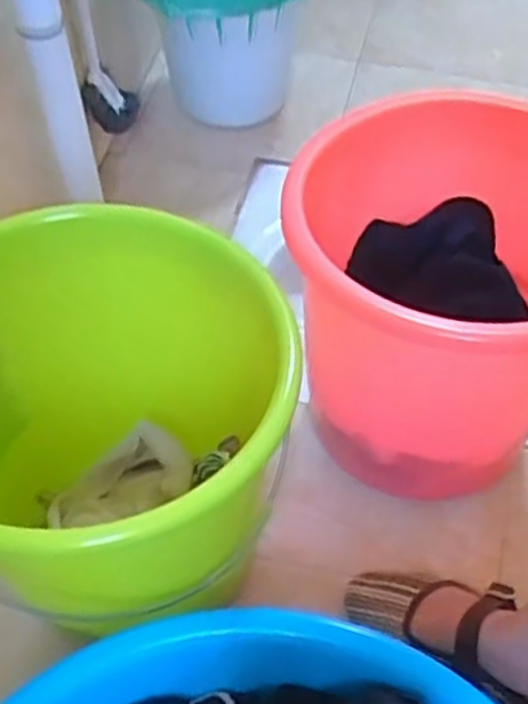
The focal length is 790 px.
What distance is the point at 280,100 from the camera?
4.062ft

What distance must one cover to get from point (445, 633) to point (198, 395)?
1.045ft

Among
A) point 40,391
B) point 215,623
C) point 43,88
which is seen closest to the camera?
point 215,623

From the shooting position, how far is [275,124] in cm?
124.5

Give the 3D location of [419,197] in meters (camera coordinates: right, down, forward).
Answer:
(0.162, -0.154, 0.853)

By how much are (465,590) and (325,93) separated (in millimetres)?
844

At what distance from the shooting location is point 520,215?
0.810 metres

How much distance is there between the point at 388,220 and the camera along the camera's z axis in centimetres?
86.4

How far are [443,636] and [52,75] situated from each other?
0.707m

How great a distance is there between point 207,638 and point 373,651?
0.412ft

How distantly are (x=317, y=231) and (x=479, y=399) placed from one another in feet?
0.977

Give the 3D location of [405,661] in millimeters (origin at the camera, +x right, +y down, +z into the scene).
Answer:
(106, 230, 559)

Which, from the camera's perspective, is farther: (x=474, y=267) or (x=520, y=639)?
(x=474, y=267)

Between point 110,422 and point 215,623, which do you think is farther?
point 110,422

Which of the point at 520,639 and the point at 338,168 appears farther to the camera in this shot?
the point at 338,168

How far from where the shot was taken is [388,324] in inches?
24.00

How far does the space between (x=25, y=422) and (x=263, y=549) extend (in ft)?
0.879

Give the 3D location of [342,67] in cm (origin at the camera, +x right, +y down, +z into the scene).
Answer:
(12.4, -43.1, 132.8)

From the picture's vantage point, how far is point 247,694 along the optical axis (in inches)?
23.94

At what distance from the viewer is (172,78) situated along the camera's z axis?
1234mm

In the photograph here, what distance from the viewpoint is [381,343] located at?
0.629 m

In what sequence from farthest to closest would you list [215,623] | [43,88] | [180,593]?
[43,88], [180,593], [215,623]

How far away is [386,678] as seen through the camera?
0.563m
